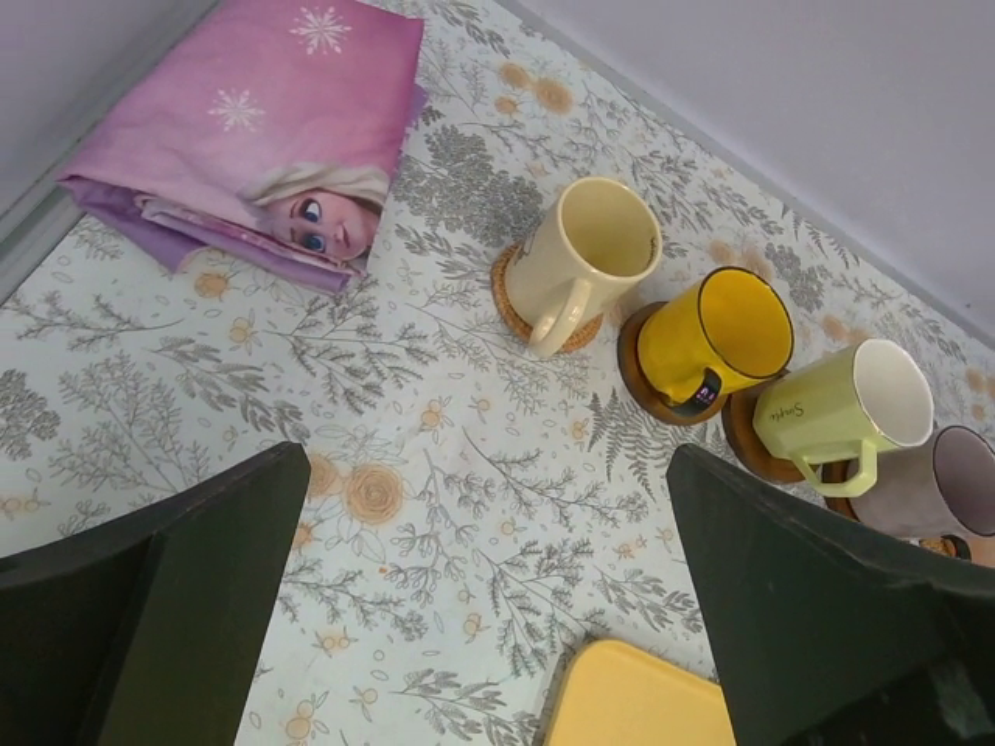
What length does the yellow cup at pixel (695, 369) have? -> 11.4 centimeters
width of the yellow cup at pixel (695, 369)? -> 8.0 centimeters
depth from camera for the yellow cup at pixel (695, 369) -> 44.0 centimeters
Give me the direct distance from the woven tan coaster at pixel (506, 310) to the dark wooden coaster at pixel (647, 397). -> 13.4 centimeters
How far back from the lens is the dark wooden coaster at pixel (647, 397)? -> 48.8 centimeters
